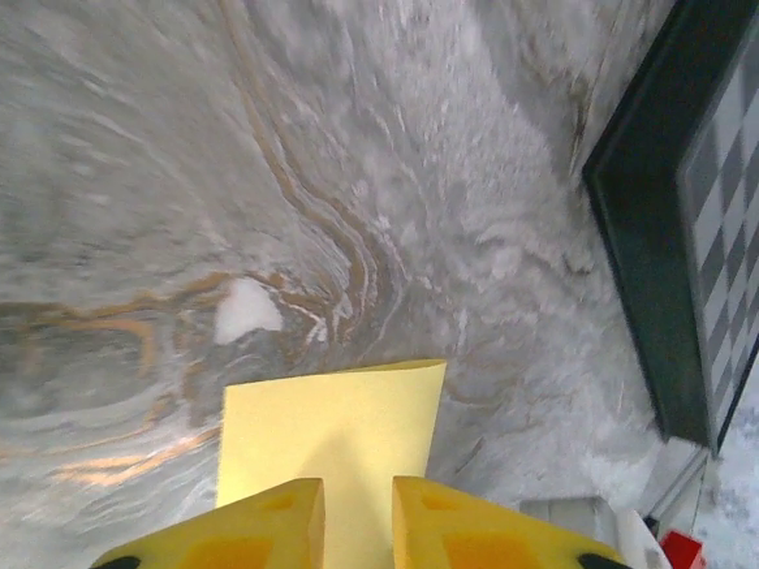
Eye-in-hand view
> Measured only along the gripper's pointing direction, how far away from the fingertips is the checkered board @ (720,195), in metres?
Roughly 0.228 metres.
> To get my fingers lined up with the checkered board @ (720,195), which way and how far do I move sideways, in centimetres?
21.2 centimetres right.
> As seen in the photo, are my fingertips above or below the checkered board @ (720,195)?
Below.
